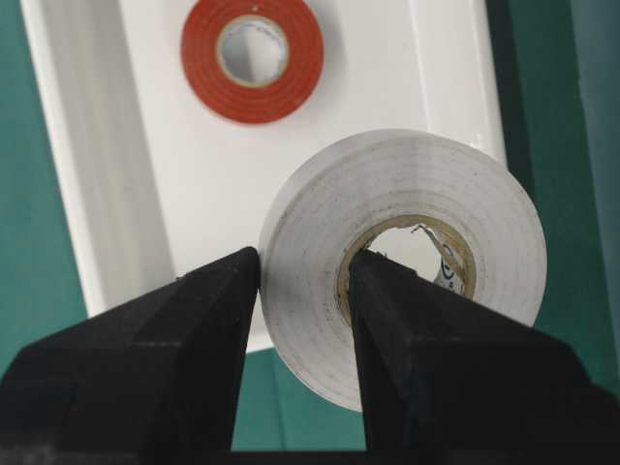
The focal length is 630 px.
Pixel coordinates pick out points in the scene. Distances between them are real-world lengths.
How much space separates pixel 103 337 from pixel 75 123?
0.747 feet

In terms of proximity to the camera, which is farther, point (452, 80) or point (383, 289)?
point (452, 80)

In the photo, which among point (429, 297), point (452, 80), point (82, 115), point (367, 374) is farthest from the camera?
point (452, 80)

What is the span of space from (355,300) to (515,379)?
65mm

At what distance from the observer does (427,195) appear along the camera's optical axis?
0.147 meters

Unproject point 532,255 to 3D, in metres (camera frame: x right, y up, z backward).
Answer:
(0.056, -0.003, -0.154)

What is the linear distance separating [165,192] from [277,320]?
20.2 centimetres

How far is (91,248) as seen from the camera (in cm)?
29.4

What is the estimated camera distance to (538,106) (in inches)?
14.21

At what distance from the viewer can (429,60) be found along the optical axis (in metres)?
0.346

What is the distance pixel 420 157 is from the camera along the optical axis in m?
0.145

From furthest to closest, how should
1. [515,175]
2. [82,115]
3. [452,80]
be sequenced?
[515,175], [452,80], [82,115]

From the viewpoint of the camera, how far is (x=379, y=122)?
35.0cm

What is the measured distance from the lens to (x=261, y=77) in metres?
0.328

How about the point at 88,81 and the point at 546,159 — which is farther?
the point at 546,159

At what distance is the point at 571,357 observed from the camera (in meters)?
0.082

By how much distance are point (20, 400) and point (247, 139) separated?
271mm

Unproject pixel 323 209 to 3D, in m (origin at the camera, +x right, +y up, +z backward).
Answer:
(0.004, 0.008, -0.144)

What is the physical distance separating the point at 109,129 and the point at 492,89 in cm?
19.7

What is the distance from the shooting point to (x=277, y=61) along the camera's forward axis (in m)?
0.328

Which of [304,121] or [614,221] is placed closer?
[304,121]

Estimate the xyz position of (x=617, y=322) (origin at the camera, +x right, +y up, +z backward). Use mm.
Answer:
(189, -48, -380)

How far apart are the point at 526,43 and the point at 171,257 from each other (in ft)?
0.763
